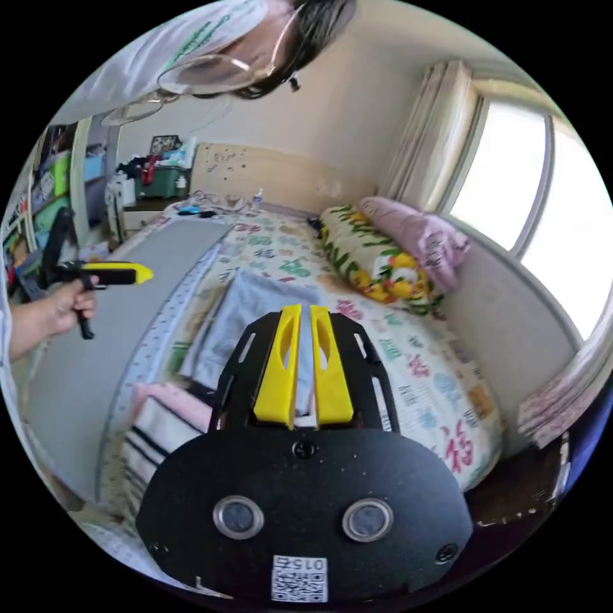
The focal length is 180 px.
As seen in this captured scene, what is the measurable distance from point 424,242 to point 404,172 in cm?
126.5

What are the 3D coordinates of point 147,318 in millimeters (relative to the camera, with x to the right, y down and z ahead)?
(-644, 28, 548)

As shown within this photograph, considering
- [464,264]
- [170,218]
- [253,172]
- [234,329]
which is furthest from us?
[253,172]

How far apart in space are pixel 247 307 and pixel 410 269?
99.4cm

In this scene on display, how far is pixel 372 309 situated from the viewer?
1.066 m

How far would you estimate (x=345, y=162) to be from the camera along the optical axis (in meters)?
1.937

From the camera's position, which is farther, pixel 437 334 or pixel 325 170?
pixel 325 170

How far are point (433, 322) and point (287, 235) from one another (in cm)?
146.3

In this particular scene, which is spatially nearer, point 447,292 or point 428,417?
point 428,417

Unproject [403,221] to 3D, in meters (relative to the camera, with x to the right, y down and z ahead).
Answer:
(0.677, -0.639, 1.094)

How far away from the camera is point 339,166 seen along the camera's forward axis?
6.488 ft

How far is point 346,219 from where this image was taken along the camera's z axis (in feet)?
4.962

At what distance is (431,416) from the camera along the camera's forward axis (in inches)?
23.47

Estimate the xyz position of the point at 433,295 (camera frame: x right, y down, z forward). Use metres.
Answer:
(0.890, -0.113, 1.104)

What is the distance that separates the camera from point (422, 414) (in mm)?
595

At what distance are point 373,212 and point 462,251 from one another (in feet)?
2.674

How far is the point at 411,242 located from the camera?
1.019 m

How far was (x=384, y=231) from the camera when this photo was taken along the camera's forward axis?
126.3 cm

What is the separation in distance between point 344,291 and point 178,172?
2556 millimetres

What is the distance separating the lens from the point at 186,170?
5.248 feet

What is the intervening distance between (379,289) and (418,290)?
0.915ft

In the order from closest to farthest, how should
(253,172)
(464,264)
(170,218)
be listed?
(464,264) < (170,218) < (253,172)
